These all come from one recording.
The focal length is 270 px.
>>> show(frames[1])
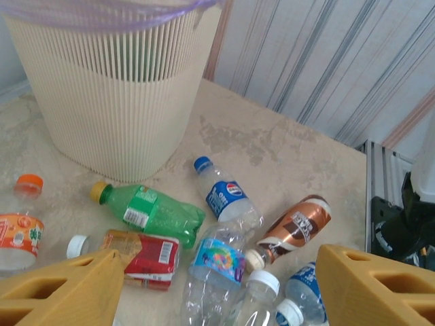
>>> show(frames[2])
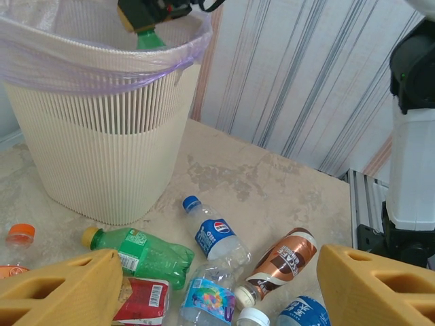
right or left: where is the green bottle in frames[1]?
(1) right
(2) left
(2)
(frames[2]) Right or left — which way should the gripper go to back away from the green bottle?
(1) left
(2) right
(2)
